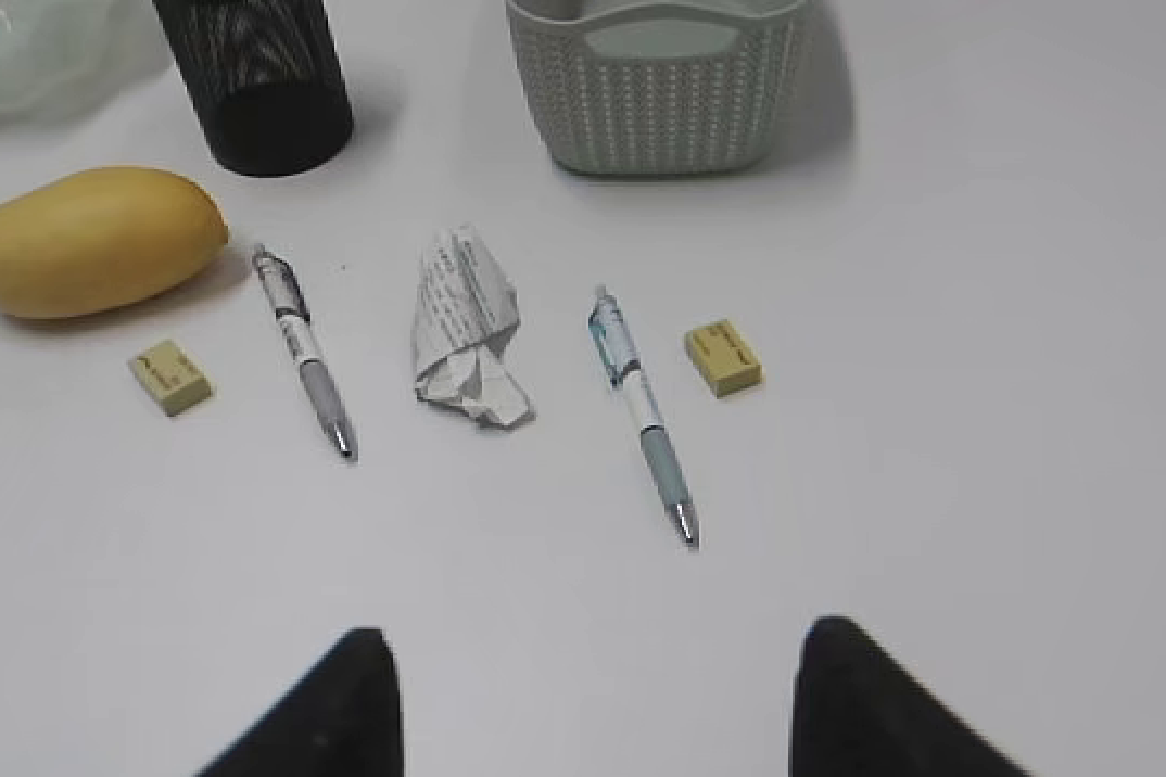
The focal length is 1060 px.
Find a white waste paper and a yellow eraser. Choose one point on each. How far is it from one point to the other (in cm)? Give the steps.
White waste paper: pixel (467, 309), depth ≈ 44.8 cm
Yellow eraser: pixel (719, 348), depth ≈ 45.1 cm
Difference in the image plane ≈ 10.7 cm
Depth difference = 45.1 - 44.8 = 0.3 cm
Distance = √(difference in the image plane² + depth difference²) = √(10.7² + 0.3²) = 10.7 cm
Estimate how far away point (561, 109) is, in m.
0.51
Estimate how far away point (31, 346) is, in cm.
48.7
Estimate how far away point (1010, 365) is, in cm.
44.8
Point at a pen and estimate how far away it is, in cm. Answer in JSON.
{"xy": [609, 326], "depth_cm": 46.7}
